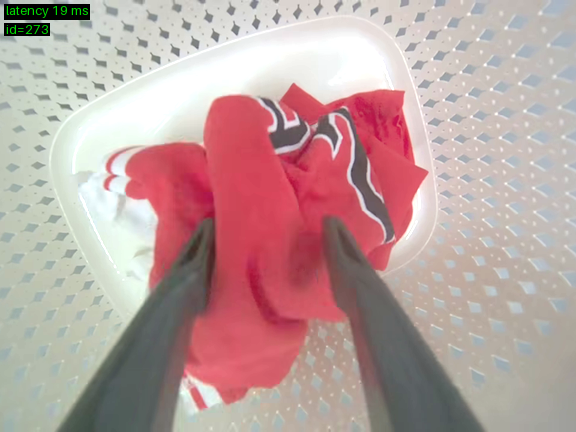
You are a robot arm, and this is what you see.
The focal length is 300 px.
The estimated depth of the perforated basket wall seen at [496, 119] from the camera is 168 mm.
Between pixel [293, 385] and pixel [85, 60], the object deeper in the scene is pixel [293, 385].
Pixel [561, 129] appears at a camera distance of 136 mm.
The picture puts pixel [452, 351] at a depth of 172 mm.
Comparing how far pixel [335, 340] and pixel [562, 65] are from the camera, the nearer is pixel [562, 65].
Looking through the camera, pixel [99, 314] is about 186 mm away.
